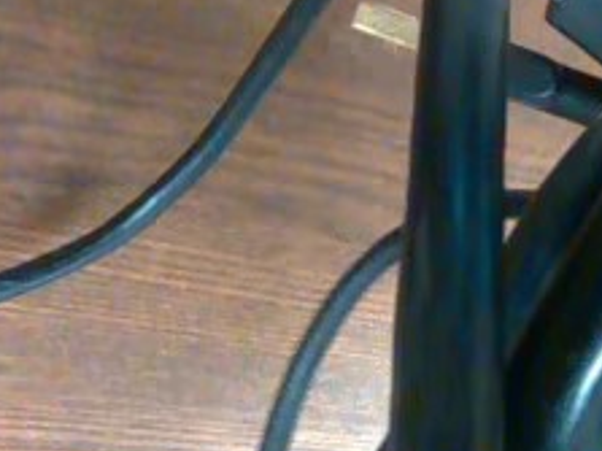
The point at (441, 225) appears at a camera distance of 6.9 centimetres.
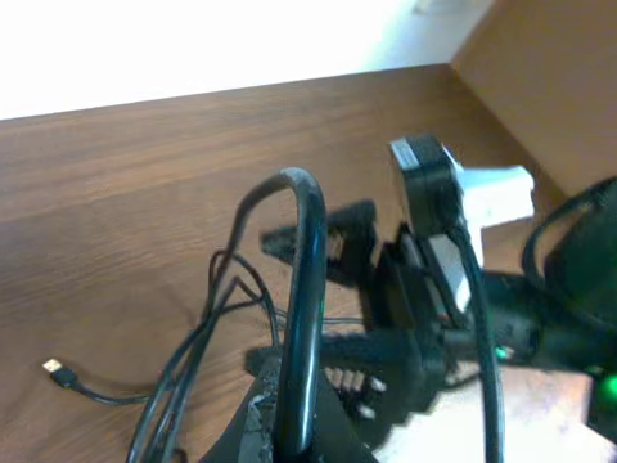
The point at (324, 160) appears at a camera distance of 66.2 centimetres.
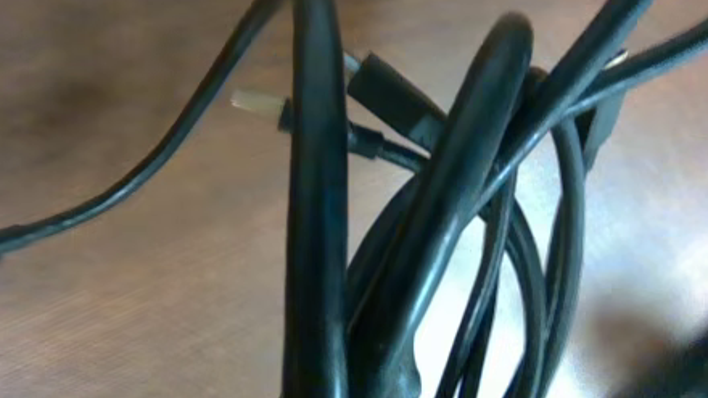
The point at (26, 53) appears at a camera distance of 20.1 centimetres.
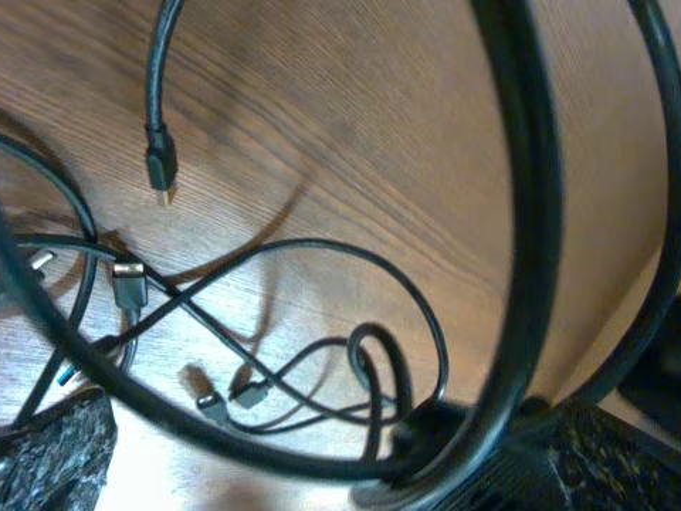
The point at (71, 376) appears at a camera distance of 24.1 centimetres.
